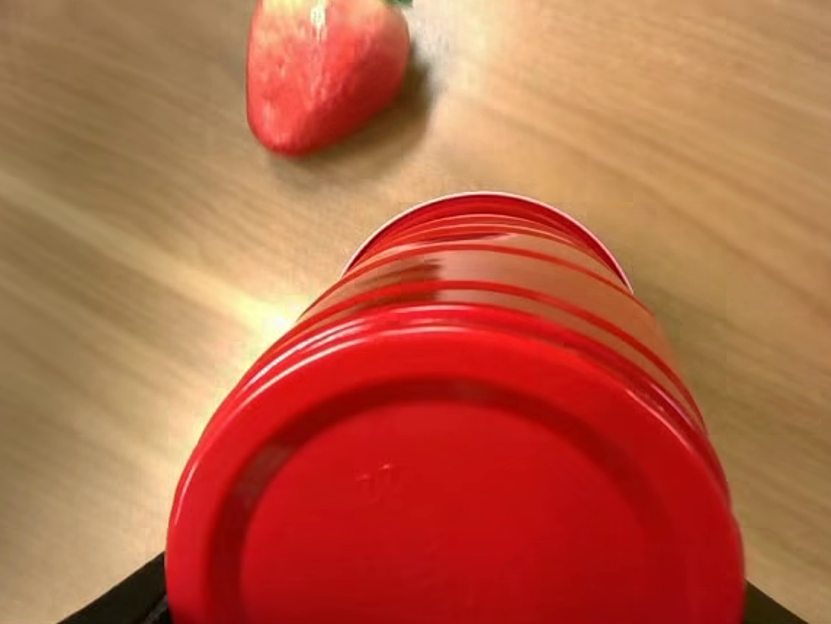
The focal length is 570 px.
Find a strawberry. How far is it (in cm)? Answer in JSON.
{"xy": [324, 57], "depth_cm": 20.3}
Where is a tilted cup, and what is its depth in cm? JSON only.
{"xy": [462, 509], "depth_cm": 5.9}
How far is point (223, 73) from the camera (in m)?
0.256
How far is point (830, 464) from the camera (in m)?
0.213
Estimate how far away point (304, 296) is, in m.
0.242
